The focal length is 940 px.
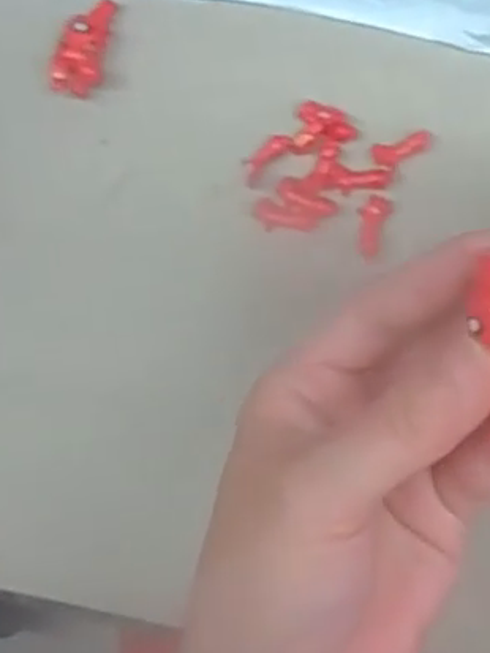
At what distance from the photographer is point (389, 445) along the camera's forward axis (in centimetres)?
22.4

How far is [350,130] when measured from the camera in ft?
1.118

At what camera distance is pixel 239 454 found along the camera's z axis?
10.11 inches

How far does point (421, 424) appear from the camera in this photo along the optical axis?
0.731 ft

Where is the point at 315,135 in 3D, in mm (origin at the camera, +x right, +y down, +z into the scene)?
(26, -70, 338)

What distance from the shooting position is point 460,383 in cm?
21.5

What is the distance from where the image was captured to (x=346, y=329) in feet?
0.833

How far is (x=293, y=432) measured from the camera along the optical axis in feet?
0.822

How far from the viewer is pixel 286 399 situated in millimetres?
254

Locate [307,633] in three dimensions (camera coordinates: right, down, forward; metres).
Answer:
(0.015, 0.069, 0.227)

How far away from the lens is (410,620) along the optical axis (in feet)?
0.829
